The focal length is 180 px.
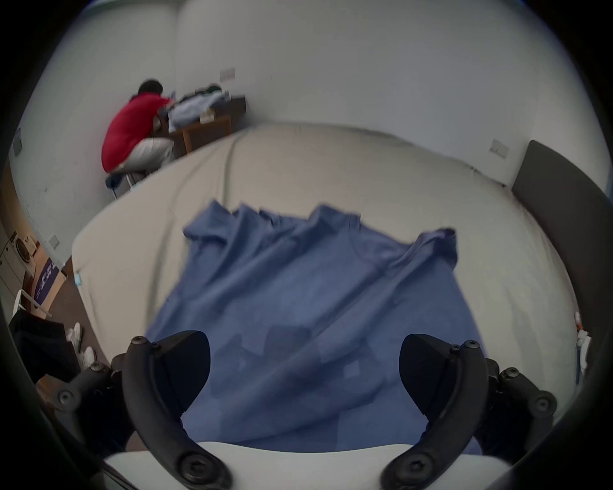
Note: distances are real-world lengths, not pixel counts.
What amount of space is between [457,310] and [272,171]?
19.62 inches

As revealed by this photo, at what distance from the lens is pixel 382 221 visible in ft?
1.06

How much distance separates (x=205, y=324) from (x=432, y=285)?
0.29 meters

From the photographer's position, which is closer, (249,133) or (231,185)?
(231,185)

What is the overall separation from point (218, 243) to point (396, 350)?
0.870 ft

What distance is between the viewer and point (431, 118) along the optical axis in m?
0.81

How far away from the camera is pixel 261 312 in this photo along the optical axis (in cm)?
18.9

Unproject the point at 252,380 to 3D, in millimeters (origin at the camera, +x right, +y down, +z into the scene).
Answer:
(-51, 125, 134)

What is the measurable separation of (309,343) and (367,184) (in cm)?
40.0

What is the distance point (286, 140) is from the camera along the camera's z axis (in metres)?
0.72

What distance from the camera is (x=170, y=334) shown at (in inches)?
6.01

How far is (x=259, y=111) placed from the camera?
118.2 centimetres

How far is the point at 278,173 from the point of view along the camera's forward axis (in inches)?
17.72

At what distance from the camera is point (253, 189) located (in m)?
0.38

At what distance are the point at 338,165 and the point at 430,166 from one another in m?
0.49

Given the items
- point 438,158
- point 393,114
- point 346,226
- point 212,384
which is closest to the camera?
point 212,384

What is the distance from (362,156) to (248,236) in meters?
0.55

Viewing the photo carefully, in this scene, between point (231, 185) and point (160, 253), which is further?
point (231, 185)

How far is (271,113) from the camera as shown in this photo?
1.18 m

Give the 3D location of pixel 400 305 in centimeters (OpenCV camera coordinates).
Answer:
(11.3, 7.1, 19.4)

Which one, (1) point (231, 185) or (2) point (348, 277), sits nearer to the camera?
(2) point (348, 277)

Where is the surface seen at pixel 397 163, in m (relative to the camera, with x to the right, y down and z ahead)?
(0.342, -0.313, 0.588)

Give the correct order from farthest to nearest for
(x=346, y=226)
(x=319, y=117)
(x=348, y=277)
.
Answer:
(x=319, y=117) > (x=346, y=226) > (x=348, y=277)
